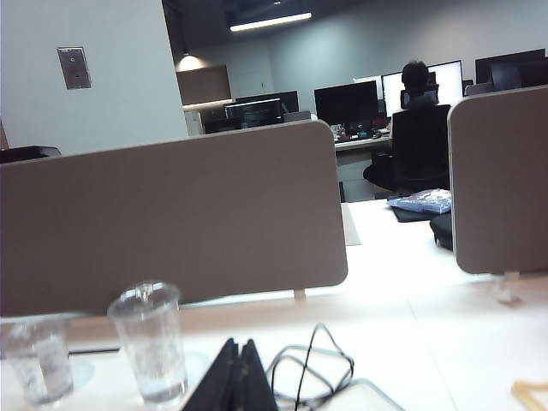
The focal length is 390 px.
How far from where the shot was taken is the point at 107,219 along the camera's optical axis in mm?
756

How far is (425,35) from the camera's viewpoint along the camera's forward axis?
4437mm

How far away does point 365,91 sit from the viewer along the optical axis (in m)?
3.782

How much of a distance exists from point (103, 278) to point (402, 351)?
590 millimetres

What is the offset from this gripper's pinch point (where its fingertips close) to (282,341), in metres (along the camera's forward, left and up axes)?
(0.556, -0.014, -0.191)

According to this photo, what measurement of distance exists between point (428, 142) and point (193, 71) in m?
3.169

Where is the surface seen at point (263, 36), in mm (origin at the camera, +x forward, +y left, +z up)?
(4875, 195, 2095)

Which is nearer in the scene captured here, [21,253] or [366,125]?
[21,253]

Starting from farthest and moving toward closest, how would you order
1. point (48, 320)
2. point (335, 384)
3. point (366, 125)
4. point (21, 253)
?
point (366, 125)
point (21, 253)
point (48, 320)
point (335, 384)

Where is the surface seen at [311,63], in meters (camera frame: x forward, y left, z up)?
(4.821, -0.399, 1.736)

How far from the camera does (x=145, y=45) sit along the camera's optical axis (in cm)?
233.2

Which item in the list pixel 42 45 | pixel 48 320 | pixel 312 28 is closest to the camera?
pixel 48 320

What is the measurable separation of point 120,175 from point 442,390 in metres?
0.622

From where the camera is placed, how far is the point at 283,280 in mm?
765

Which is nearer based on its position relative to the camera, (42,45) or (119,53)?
(42,45)

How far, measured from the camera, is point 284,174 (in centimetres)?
69.5

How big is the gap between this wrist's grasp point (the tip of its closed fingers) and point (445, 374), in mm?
520

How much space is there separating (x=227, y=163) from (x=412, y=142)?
8.960 ft

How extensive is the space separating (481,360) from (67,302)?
0.784 meters

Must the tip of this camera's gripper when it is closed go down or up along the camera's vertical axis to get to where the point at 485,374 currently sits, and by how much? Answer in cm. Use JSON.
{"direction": "down", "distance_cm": 18.5}

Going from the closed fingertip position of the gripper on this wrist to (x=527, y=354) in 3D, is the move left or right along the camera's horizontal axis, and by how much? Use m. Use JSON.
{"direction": "right", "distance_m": 0.348}

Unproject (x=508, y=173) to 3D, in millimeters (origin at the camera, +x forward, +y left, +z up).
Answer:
(673, -394, 53)

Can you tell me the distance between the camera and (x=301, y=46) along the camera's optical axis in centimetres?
480.2

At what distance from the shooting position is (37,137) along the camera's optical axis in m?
2.071

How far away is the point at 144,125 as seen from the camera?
2385mm

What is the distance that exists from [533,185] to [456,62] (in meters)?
3.095
